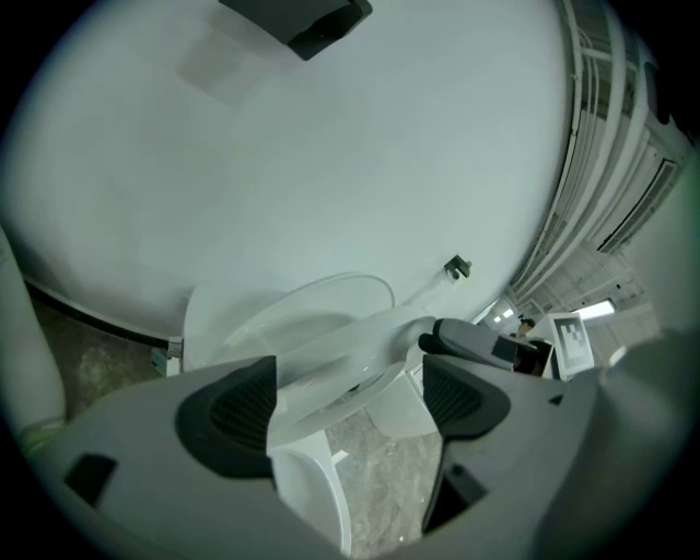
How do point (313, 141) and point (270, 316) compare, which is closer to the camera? Point (270, 316).
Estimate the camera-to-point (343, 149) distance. Roughly 29.1 cm.
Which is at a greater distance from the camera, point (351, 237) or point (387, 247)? Point (387, 247).
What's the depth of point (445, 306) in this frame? Roughly 137.3 cm.
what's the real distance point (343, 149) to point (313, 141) Roughly 6.6 cm.
